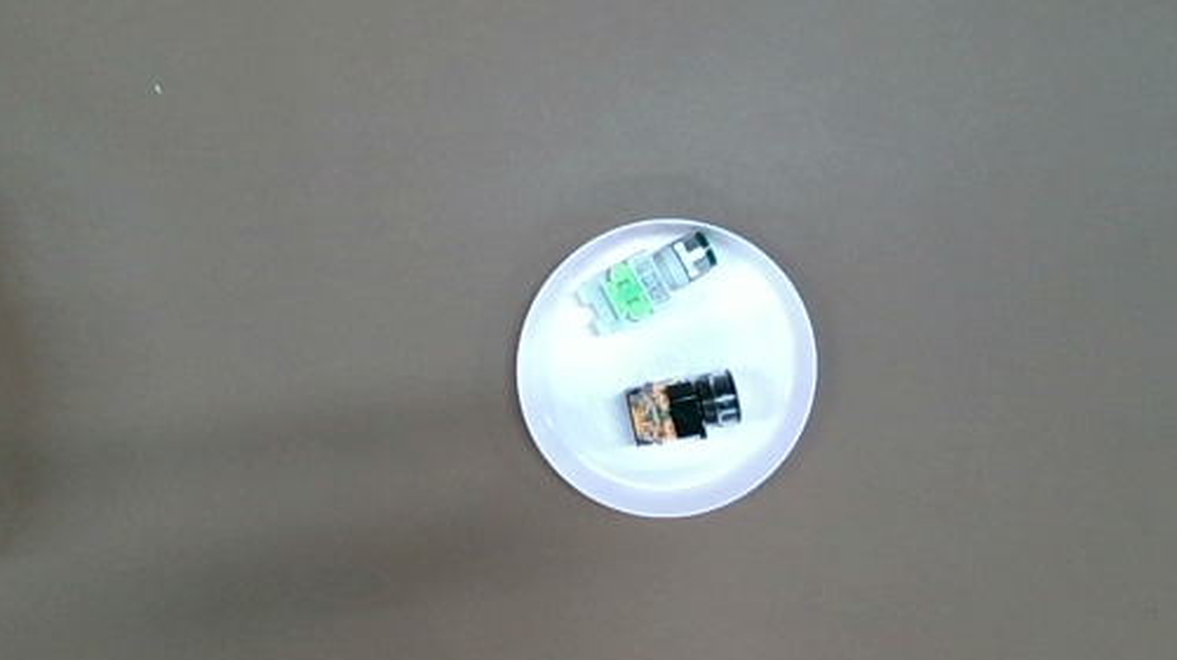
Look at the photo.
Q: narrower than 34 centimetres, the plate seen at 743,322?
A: Yes
